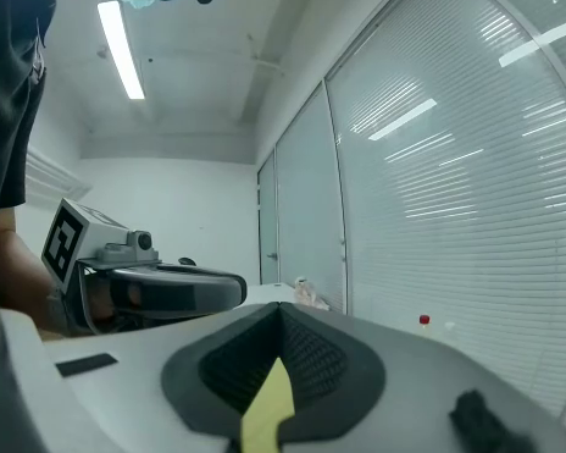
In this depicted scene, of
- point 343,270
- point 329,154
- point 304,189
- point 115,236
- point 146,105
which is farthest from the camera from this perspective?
point 146,105

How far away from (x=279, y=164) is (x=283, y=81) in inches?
41.93

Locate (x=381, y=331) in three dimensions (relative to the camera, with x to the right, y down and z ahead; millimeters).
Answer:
(44, 47, 72)

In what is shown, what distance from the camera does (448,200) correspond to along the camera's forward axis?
53.3cm

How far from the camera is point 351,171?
100.9 centimetres

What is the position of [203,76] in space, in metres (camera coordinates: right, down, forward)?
(-1.130, -2.112, 1.984)

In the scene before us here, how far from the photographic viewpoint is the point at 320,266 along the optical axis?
4.280 ft

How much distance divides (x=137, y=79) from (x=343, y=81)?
2.060m

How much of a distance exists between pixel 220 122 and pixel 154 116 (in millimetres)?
1167

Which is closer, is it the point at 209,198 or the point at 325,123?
the point at 325,123

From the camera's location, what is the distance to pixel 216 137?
2.835 meters

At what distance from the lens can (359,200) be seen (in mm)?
967

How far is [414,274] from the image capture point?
673 millimetres

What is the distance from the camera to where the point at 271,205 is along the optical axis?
91.35 inches

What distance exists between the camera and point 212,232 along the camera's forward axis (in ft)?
8.831

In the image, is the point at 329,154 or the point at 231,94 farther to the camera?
the point at 231,94

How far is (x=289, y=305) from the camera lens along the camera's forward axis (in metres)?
0.107

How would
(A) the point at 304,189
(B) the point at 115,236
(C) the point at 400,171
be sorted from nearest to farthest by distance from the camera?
(B) the point at 115,236, (C) the point at 400,171, (A) the point at 304,189

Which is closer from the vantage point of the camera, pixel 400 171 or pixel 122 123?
pixel 400 171

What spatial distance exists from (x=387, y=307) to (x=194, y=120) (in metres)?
3.602

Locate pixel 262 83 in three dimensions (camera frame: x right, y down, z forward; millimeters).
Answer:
(-298, -2177, 2326)

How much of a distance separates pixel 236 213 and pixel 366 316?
7.793ft

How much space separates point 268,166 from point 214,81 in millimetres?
1547
